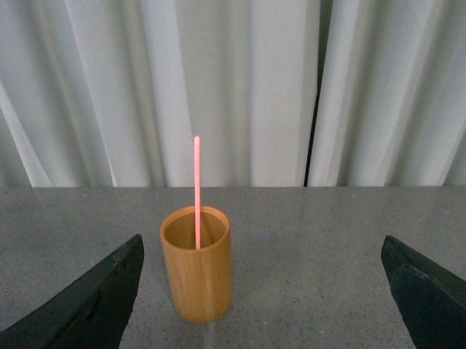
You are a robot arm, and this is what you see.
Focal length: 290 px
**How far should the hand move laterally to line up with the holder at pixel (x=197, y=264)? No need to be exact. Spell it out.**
Five centimetres left

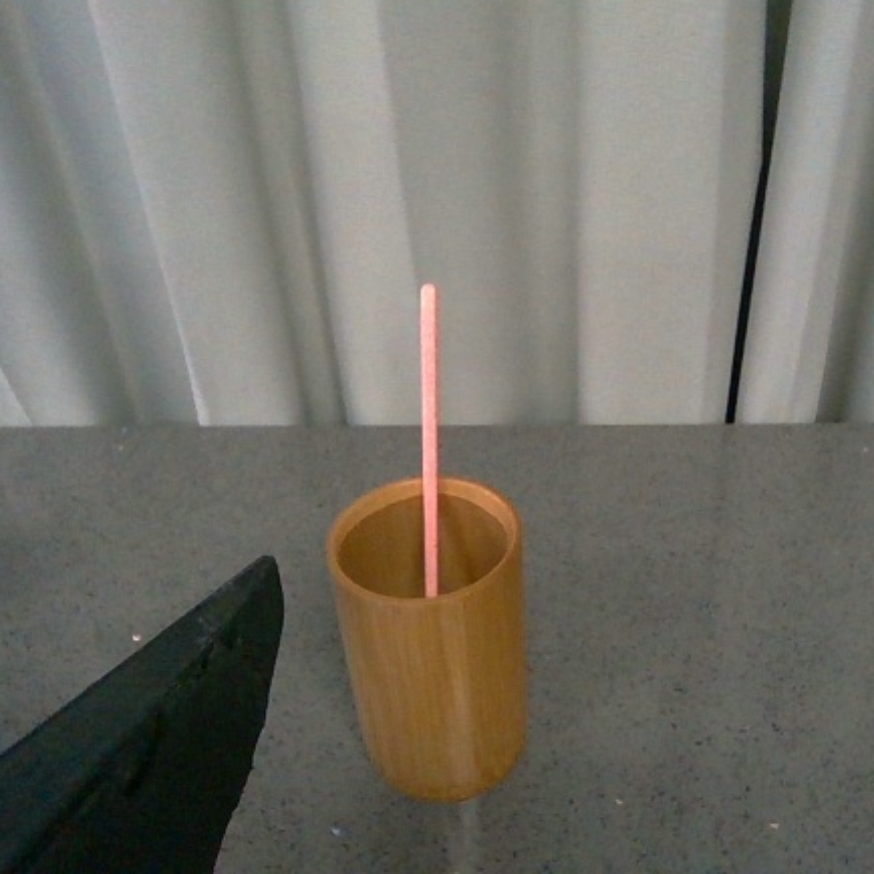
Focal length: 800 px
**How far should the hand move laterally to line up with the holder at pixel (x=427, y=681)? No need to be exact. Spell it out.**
Five centimetres left

